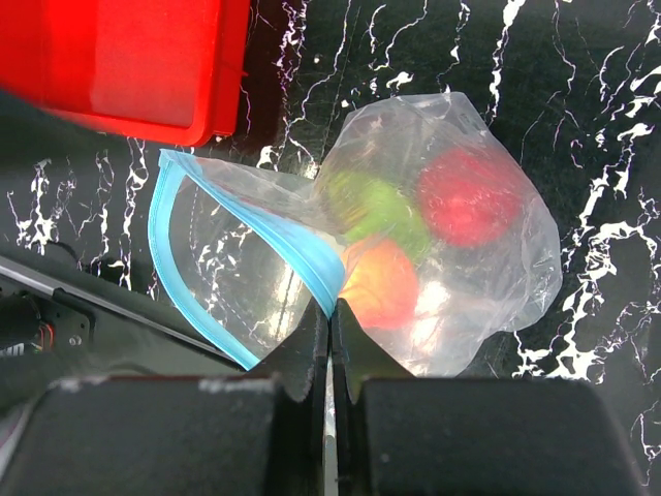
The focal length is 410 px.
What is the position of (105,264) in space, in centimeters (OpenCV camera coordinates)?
(-27.3, 1.4, 47.9)

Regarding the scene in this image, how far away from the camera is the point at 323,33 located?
366mm

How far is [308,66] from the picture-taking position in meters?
0.375

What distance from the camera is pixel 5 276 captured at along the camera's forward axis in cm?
52.3

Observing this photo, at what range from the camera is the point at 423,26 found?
0.341m

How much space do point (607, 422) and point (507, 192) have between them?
1.081 ft

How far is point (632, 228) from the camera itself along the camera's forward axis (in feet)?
1.044

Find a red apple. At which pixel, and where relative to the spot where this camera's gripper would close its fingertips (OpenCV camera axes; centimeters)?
(470, 196), offset (11.4, -6.5, 18.6)

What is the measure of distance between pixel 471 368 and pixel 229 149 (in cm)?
31.7

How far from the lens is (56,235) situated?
1.625ft

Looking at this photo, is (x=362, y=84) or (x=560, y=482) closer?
(x=560, y=482)

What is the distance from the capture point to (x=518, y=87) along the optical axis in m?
0.327

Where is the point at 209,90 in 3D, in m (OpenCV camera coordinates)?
(-0.101, -0.130, 0.323)

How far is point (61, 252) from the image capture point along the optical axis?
19.58 inches

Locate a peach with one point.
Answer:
[380, 281]

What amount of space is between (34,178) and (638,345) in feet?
2.175

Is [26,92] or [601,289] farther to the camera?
[26,92]

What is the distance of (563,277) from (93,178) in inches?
19.75
